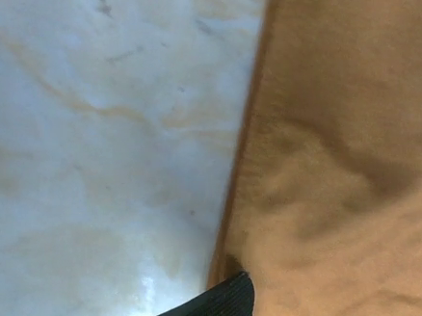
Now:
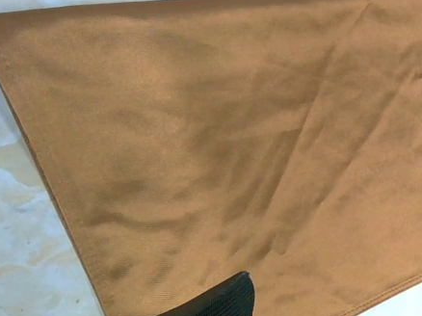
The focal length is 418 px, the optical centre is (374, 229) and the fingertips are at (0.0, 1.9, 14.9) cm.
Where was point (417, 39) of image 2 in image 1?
out of view
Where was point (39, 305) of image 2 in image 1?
[136, 193]
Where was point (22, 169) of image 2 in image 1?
out of view
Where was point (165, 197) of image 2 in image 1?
[398, 129]
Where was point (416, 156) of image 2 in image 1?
out of view
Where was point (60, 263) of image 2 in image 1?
[205, 146]
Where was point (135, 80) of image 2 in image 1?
out of view
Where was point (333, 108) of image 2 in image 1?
out of view
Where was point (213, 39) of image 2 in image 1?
out of view
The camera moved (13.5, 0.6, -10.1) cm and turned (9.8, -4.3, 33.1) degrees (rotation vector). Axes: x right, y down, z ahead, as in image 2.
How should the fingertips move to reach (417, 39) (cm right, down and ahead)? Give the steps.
Same point in image 1: out of view, so can't triangulate
Depth ~ 34.1 cm
Right of the camera = (x - centre x) * depth / focal length = (417 - 374) * 34.1 / 418 = 3.5 cm
Down from the camera = (y - centre y) * depth / focal length = (39 - 229) * 34.1 / 418 = -15.5 cm
Offset = (right, down, depth) - fingertips = (3.5, -15.5, 34.1) - (0.0, 1.9, 14.9) = (3.5, -17.4, 19.2) cm
Is that point where the fingertips would close? no
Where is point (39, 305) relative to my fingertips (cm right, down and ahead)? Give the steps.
Same point in image 1: (136, 193)
Lens distortion: small
With the camera's turn undone = (136, 193) rotated by (-9.8, 4.3, -33.1) degrees = (207, 387)
Disparity in x = 207 - 39 = 168 px
Pixels from centre = 207 - 374 = -167 px
Depth = (focal length * move right - pixels from centre * move ahead) / disparity = (418 * 13.5 - (-167) * (-10.1)) / 168 = (5643 - 1686.7) / 168 = 3956.3 / 168 = 23.5 cm
Right of the camera ~ -19.2 cm
Down from the camera ~ 4.4 cm
Offset = (right, down, depth) - fingertips = (-19.2, 4.4, 23.5) - (0.0, 1.9, 14.9) = (-19.2, 2.5, 8.6) cm
Is that point where the fingertips would close? no
